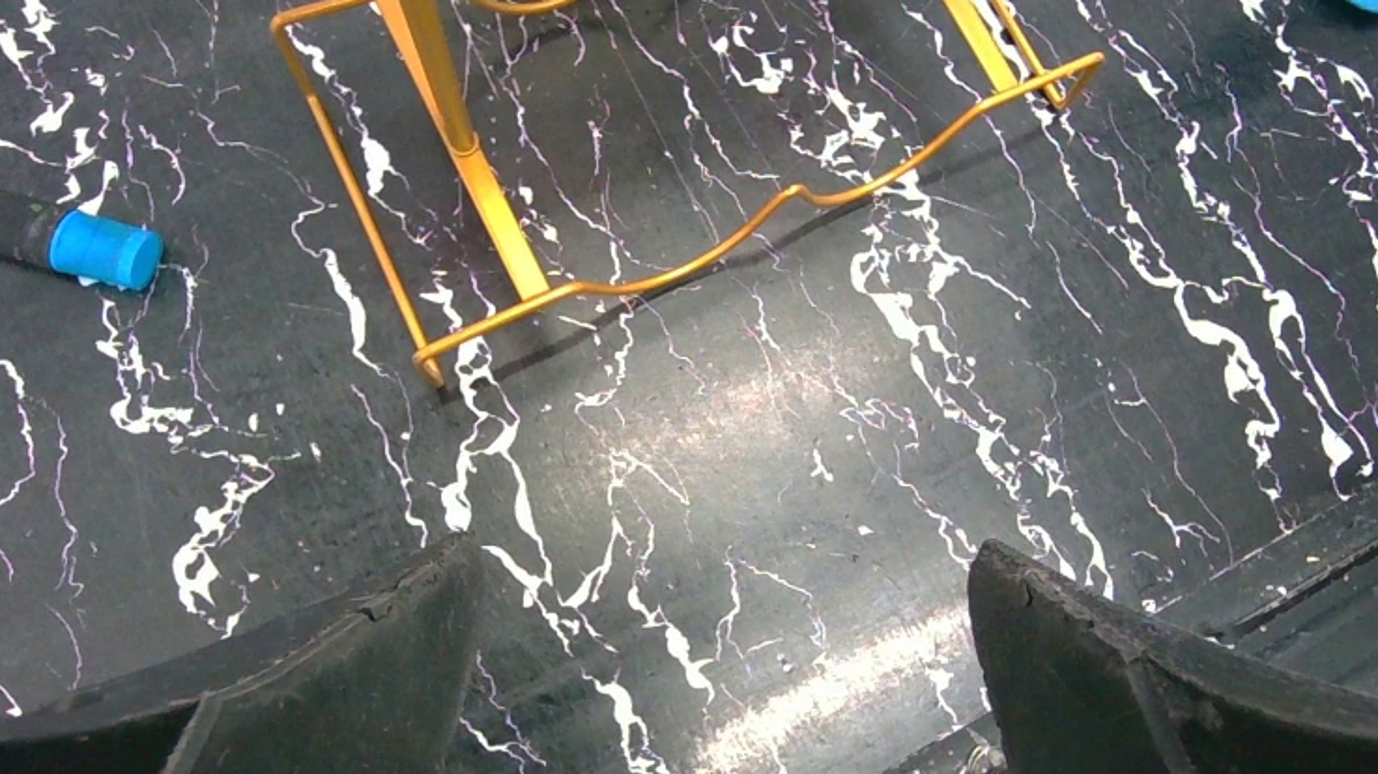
Measured from the camera, the blue-capped marker at pixel 21,229 is 0.32 m away.
The scene depth at the blue cap at pixel 105,251 is 0.33 m.
